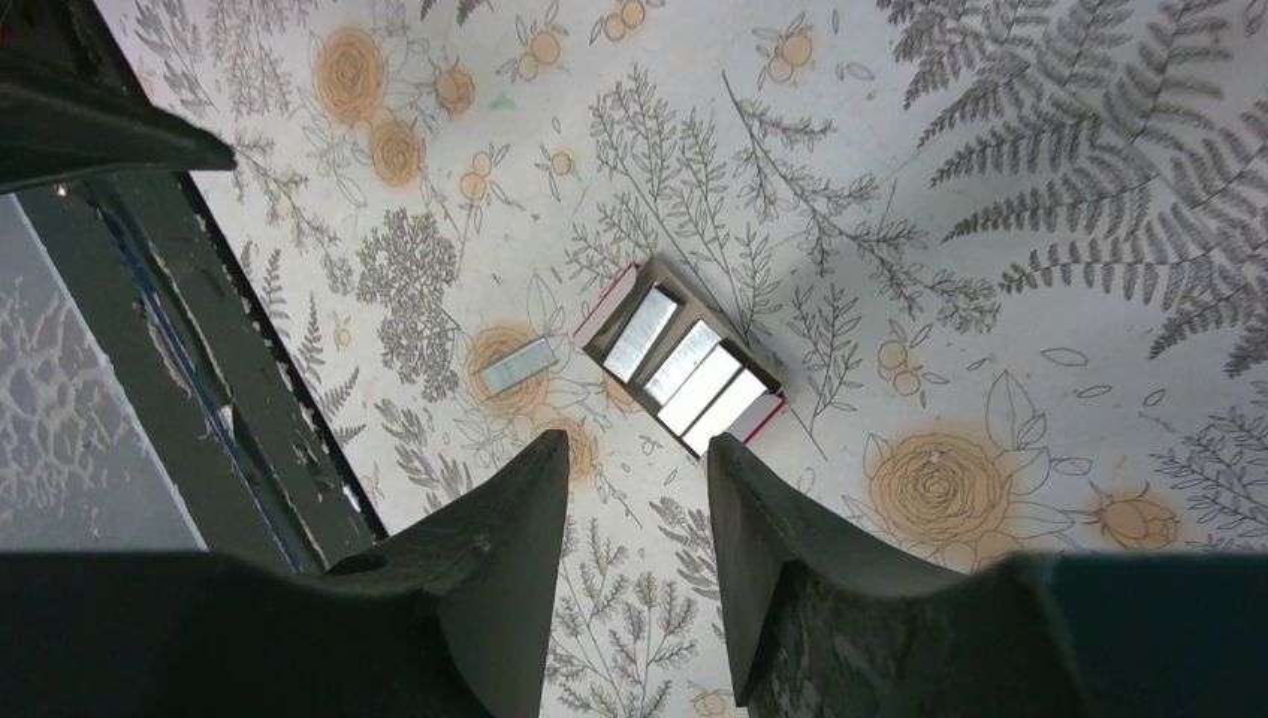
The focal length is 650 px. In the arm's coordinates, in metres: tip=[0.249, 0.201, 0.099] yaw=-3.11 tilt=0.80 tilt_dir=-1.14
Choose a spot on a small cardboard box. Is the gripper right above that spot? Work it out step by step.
Small cardboard box: pixel (600, 328)
Going straight down, the gripper lands at: (732, 383)
Offset right in the image: about -0.048 m
Offset up in the image: about 0.019 m
Image right, in the arm's axes = (cos(yaw), sin(yaw)) = (cos(-3.11), sin(-3.11)) = (-1.000, -0.032)
Image up, in the arm's axes = (-sin(yaw), cos(yaw)) = (0.032, -1.000)
Move = offset right * image right + offset up * image up = -0.048 * (-1.000, -0.032) + 0.019 * (0.032, -1.000) = (0.049, -0.017) m
New position = tip + move = (0.249, 0.201) + (0.049, -0.017) = (0.298, 0.184) m
Length of the move = sqrt(0.049^2 + (-0.017)^2) = 0.052 m
Lined up (within 0.02 m)? 0.052 >= 0.02, so no
